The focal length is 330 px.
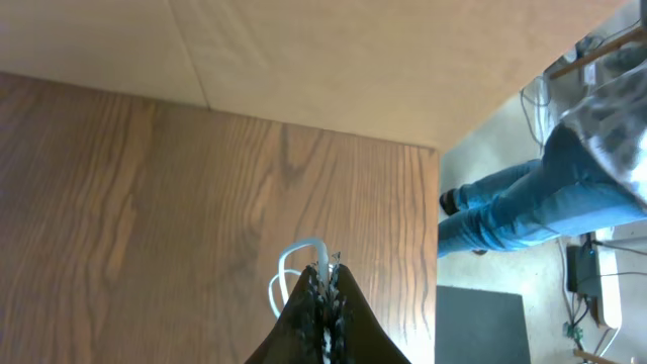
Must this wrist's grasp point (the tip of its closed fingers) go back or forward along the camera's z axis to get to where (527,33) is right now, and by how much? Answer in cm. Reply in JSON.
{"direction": "forward", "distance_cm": 21.2}

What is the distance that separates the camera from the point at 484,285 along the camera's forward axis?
1.31m

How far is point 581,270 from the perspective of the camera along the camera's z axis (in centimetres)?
137.5

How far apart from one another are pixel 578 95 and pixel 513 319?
1.19m

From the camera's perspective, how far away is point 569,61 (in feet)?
5.42

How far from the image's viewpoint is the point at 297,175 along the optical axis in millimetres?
512

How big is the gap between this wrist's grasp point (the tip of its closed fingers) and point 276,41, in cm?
32.9

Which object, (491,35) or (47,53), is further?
(47,53)

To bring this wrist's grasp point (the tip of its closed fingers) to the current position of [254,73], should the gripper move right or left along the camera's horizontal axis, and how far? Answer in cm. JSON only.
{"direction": "left", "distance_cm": 8.5}

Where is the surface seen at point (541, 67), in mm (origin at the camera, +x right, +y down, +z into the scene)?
(236, -121, 347)

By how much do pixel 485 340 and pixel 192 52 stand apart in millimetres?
1382

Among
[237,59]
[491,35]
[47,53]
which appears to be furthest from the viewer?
[47,53]

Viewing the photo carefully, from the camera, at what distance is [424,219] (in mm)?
516

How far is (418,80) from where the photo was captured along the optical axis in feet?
1.28

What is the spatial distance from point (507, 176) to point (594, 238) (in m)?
0.70

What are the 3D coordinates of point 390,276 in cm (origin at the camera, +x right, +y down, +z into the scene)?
(10.4, 14.2, 48.4)

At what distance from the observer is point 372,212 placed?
1.671 feet

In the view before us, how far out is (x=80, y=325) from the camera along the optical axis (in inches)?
16.40

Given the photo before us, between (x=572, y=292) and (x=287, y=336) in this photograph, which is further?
(x=572, y=292)

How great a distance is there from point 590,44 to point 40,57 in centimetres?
224.4

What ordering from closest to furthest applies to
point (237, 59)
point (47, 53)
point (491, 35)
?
1. point (491, 35)
2. point (237, 59)
3. point (47, 53)

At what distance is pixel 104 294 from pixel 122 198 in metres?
0.13

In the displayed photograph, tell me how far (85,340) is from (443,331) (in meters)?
1.17

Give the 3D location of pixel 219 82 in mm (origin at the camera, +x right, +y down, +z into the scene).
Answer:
(-139, -135, 452)

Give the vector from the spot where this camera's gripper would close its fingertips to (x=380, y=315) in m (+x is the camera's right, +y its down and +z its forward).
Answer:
(0.086, 0.158, 0.371)

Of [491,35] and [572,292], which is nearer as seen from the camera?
[491,35]

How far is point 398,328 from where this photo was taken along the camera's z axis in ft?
1.52
